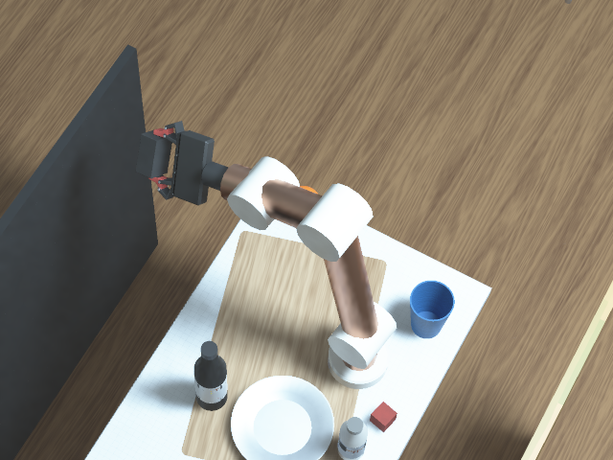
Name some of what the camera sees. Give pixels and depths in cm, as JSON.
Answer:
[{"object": "bottle", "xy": [211, 378], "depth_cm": 285.3}, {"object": "plate", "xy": [282, 421], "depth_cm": 297.8}]

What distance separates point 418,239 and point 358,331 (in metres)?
1.054

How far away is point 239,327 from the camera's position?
10.063ft

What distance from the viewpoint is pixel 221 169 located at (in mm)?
2810

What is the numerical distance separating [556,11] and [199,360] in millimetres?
1799

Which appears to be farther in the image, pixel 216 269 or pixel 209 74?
pixel 209 74

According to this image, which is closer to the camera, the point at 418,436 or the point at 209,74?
the point at 418,436

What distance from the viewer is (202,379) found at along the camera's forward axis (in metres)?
2.859

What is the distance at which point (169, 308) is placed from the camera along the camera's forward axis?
3.770 meters

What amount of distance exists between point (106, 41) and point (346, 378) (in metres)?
1.484

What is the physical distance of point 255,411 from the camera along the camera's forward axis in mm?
2983

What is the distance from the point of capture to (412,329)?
3073 millimetres

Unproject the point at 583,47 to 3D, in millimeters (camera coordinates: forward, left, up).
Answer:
(4151, -729, 479)

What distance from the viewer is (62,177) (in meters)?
3.047

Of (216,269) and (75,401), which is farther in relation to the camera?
(75,401)

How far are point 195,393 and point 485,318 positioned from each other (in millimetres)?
1039

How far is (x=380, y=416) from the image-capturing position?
2.955 metres

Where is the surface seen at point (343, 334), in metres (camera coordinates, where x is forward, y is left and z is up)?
(2.877, -0.067, -0.191)
